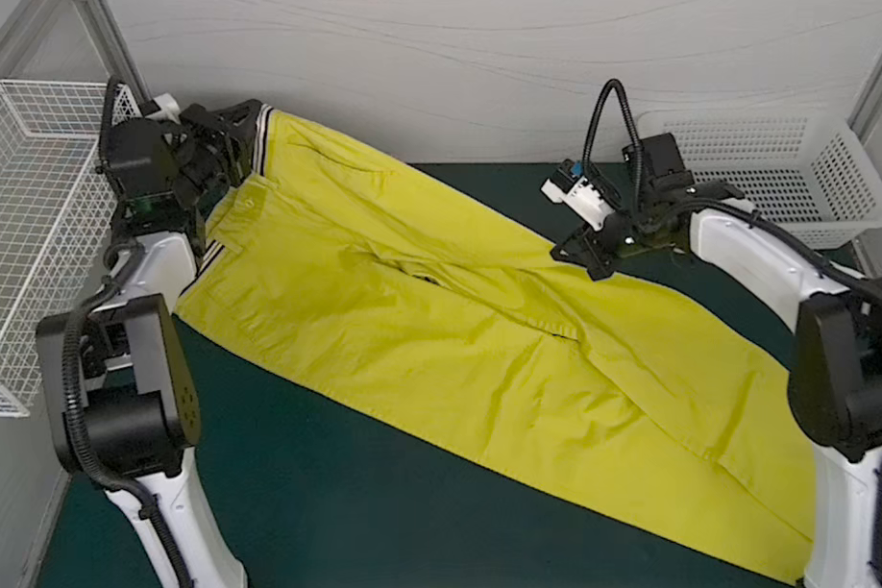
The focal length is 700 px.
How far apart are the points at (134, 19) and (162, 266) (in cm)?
60.1
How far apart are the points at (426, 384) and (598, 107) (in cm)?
43.8
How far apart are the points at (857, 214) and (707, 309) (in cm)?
29.8
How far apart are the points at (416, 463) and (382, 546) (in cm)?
11.0
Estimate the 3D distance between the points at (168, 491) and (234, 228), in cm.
55.4
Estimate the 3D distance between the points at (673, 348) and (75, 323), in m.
0.760
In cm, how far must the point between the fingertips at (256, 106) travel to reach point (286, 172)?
9.4
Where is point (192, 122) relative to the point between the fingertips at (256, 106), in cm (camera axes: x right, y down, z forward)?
-4.4, 3.6, -9.3
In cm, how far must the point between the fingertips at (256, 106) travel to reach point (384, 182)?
19.2
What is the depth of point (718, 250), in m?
0.693
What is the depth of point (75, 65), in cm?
99.3
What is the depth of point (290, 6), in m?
1.026
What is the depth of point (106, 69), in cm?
106.5
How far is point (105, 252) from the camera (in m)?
0.705
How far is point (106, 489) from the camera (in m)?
0.542
